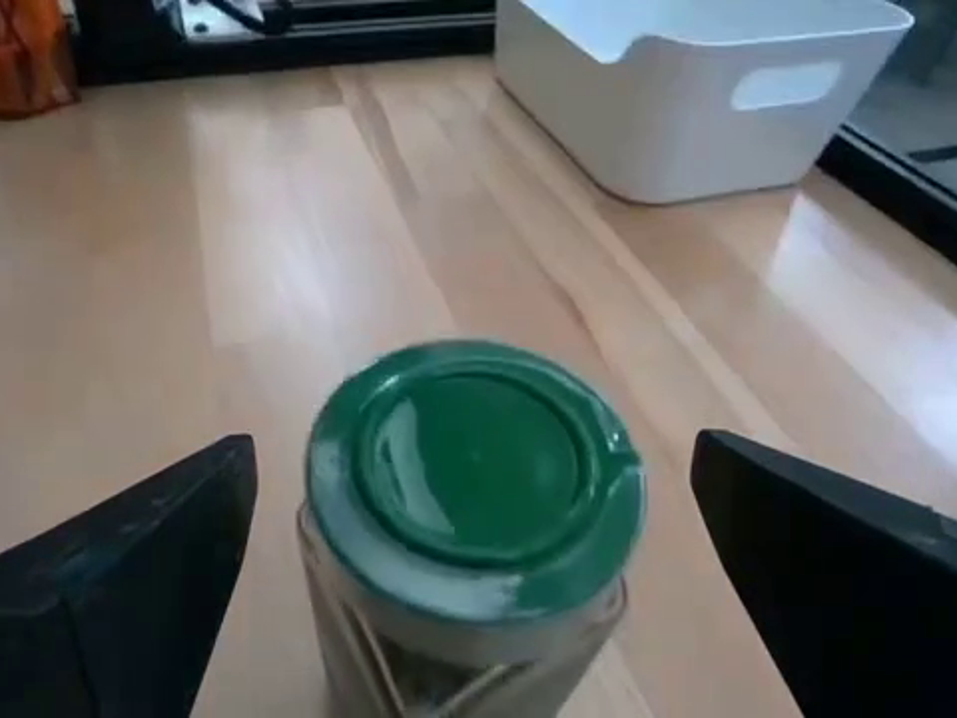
how far is the hand from the green-lidded jar at the finger tips Answer: about 2.9cm
